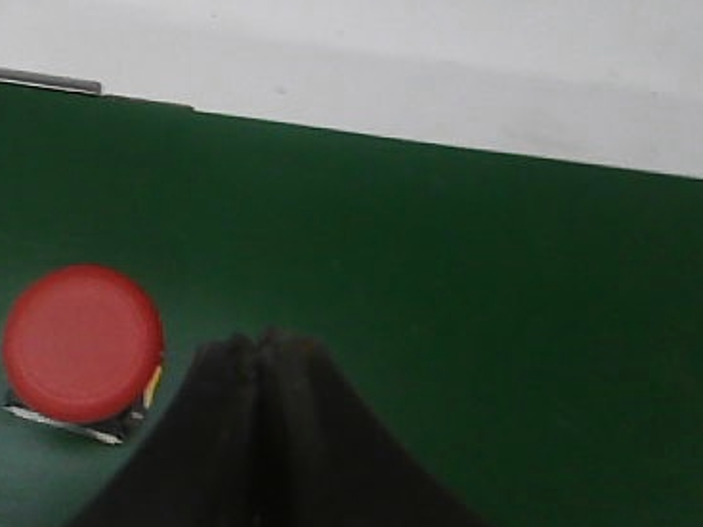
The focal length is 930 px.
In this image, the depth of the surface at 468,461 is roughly 12.5 inches.
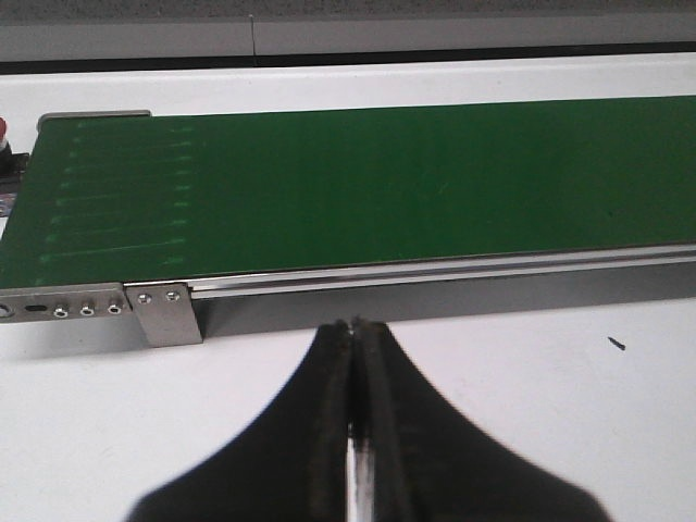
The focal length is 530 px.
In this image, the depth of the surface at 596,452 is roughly 12.8 inches.
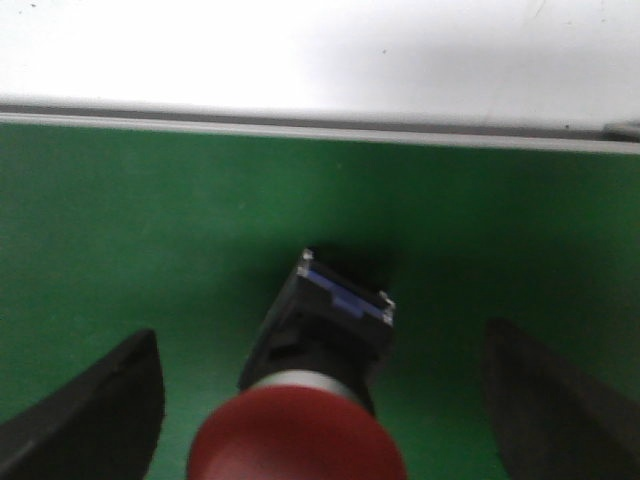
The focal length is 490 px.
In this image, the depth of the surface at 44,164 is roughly 6.0 inches.
